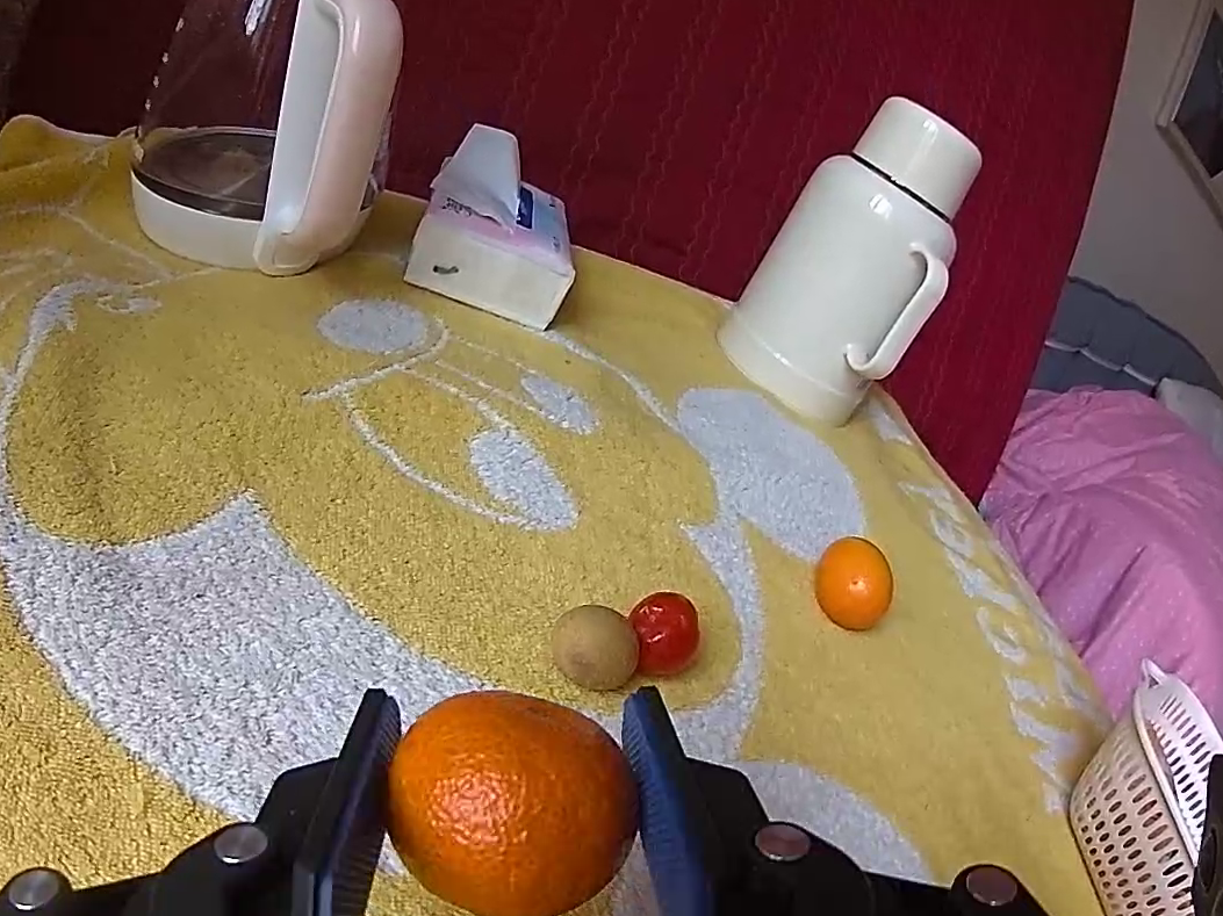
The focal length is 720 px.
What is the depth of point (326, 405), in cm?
28.4
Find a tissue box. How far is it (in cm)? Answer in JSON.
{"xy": [489, 249], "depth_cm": 38.5}
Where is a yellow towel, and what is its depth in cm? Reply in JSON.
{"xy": [50, 531], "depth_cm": 19.1}
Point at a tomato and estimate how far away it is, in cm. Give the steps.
Location: (663, 620)
Endpoints: (658, 592), (674, 674)
Apparent span = √((674 − 658)² + (674 − 592)²) = 84 px
True span ≈ 2.9 cm
Depth = focal length × true span / apparent span = 720 × 2.9 / 84 = 24.9 cm
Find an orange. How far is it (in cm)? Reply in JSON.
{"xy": [515, 809], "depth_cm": 9.6}
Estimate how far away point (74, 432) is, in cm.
22.0
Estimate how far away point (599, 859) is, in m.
0.10
